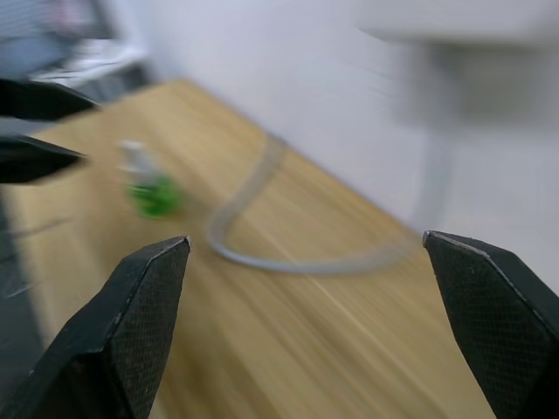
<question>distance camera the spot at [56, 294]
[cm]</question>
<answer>30.6 cm.</answer>
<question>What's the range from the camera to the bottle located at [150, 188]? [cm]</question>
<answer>35.7 cm.</answer>
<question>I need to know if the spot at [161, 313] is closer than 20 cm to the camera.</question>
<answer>Yes.</answer>
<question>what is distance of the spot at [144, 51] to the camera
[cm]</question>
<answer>80.0 cm.</answer>
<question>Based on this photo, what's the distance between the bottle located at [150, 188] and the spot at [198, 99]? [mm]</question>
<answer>256 mm.</answer>
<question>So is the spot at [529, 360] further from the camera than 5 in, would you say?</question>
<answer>No.</answer>
